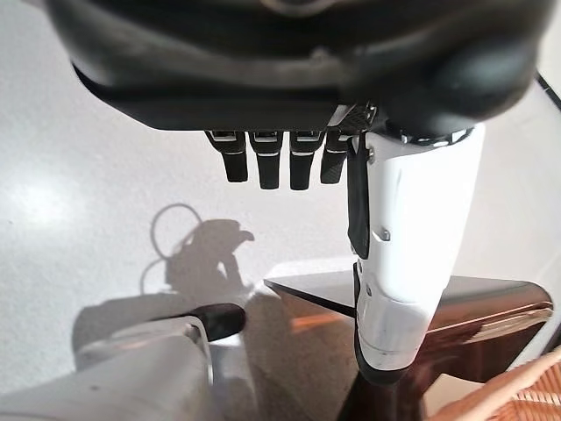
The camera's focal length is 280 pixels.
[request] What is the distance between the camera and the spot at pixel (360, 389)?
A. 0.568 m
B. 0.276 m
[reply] B. 0.276 m
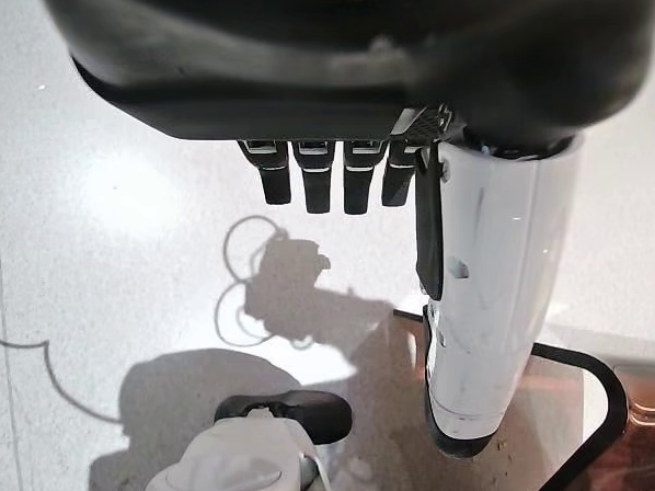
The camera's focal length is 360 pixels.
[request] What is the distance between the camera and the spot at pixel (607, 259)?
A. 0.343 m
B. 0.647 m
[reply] B. 0.647 m
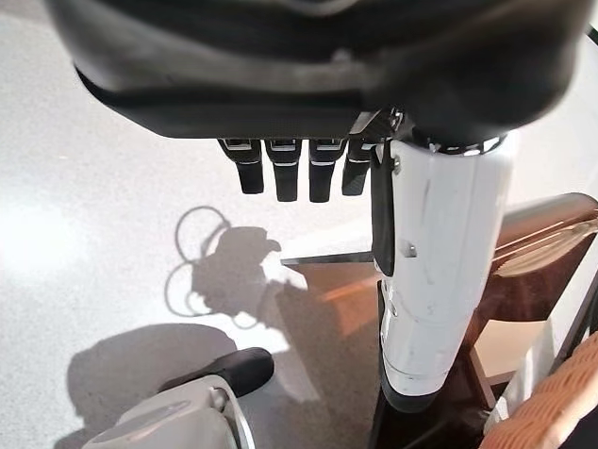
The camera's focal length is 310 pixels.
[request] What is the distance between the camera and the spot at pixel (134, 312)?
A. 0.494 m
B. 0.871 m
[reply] A. 0.494 m
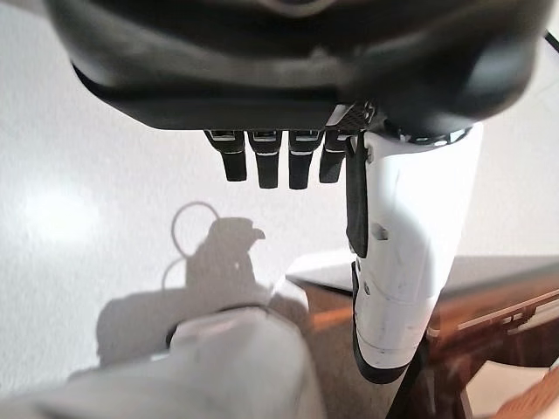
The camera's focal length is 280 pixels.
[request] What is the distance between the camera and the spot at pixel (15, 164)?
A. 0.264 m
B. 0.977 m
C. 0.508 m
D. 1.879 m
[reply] C. 0.508 m
